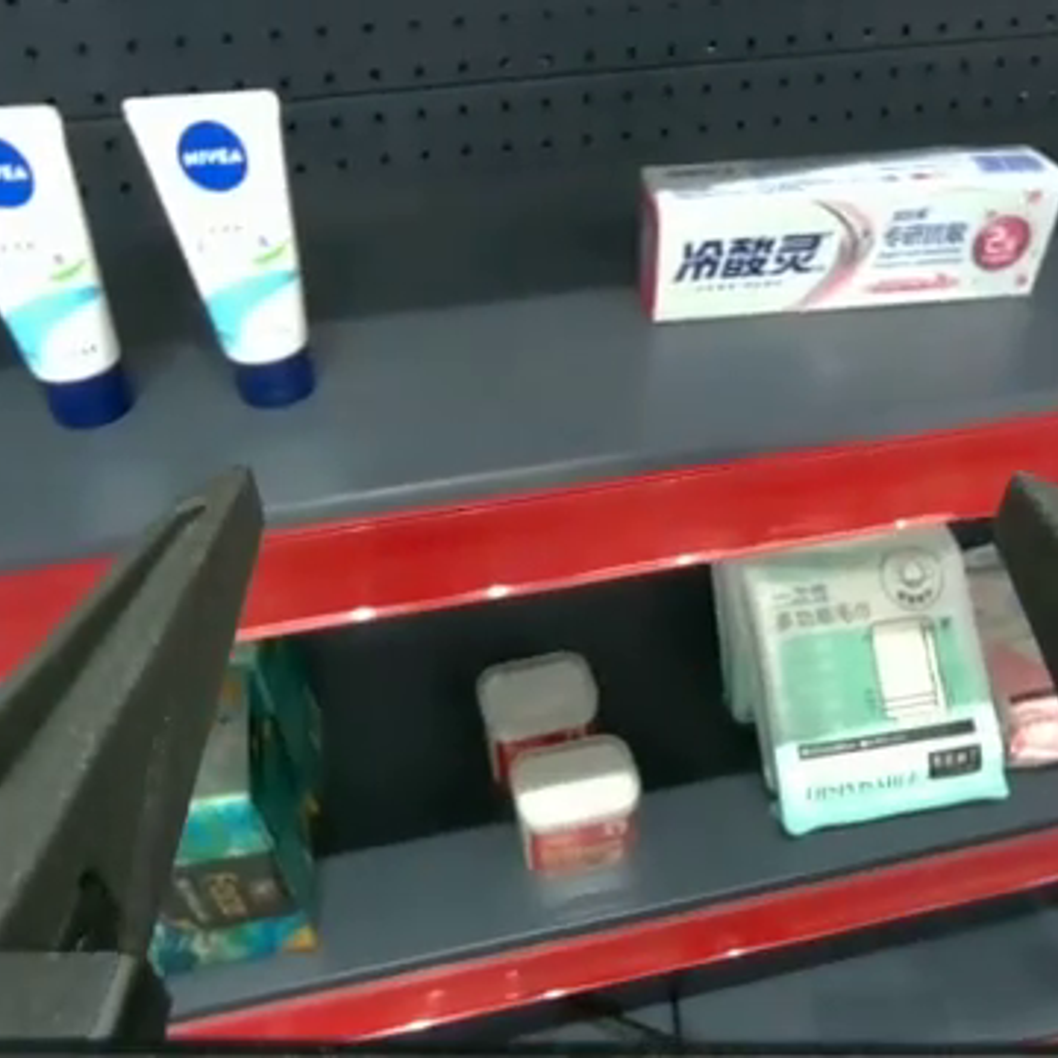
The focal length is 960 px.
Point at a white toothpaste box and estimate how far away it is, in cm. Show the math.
Location: (921, 224)
Edge pixels: (644, 245), (1055, 219)
Size in pixels = sqrt((1055 - 644)**2 + (245 - 219)**2) = 412 px
Real size ~ 18.7 cm
Depth = focal length * real size / size in pixels = 960 * 18.7 / 412 = 43.6 cm
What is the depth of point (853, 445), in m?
0.378
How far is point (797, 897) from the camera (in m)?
0.675
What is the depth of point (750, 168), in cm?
43.5
